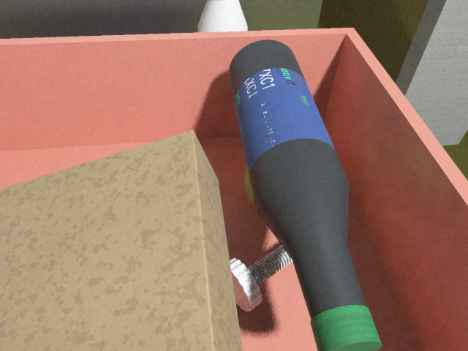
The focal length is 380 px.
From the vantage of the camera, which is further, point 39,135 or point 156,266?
point 39,135

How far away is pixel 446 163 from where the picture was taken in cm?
23.6

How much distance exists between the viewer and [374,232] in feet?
1.072

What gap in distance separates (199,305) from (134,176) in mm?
83

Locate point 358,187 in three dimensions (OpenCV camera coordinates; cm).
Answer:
(11.5, 1.1, 35.0)

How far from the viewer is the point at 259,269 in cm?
28.3

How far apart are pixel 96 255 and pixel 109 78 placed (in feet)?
0.735

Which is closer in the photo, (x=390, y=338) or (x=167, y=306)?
(x=167, y=306)

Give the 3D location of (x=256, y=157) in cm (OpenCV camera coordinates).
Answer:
(1.4, -1.1, 24.4)

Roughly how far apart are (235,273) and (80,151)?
0.230 meters

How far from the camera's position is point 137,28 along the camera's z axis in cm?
61.4

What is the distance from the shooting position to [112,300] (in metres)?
0.158

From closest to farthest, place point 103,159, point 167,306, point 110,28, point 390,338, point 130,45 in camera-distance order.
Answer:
point 167,306, point 103,159, point 390,338, point 130,45, point 110,28

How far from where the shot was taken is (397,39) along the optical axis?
2001mm

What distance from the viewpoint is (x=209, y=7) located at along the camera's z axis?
359mm

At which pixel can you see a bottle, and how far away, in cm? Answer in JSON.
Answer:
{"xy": [300, 190], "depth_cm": 21.4}

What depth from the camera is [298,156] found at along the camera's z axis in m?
0.224

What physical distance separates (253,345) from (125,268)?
0.478 ft
